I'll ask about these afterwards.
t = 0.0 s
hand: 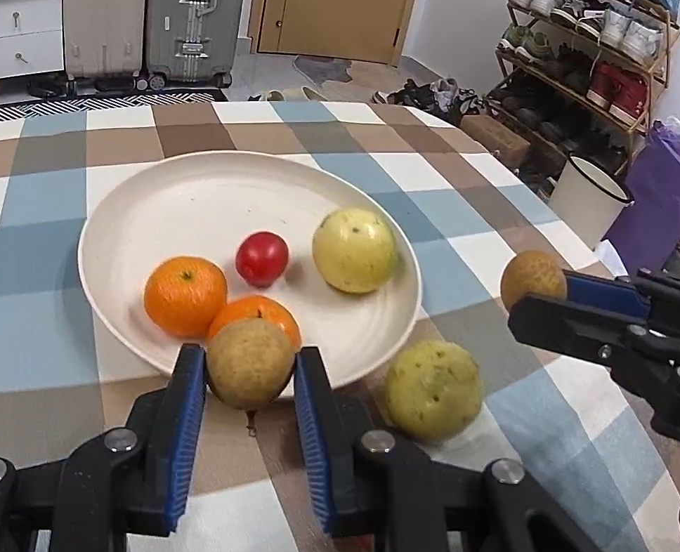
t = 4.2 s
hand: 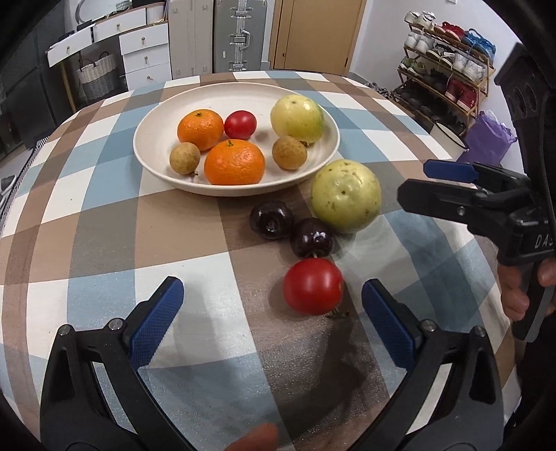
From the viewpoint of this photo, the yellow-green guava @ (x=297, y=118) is 16.7 cm away.
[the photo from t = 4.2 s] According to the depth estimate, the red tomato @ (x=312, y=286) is 9.7 cm from the camera.
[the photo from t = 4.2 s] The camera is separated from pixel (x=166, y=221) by 14.1 cm.
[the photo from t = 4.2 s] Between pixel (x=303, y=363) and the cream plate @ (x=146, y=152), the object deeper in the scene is the cream plate @ (x=146, y=152).
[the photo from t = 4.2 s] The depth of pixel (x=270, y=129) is 21.4 cm.
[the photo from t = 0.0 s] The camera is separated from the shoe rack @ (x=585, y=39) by 116.8 cm.
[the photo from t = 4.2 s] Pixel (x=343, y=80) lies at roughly 39.7 cm from the camera.
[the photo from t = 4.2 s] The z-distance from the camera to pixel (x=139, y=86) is 113.2 cm.
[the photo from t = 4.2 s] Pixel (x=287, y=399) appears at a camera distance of 8.3 cm.
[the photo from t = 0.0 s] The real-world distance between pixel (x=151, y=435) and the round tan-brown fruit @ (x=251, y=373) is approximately 3.6 cm.
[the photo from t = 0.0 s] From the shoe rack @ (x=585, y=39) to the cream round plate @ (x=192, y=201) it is 152.6 cm.
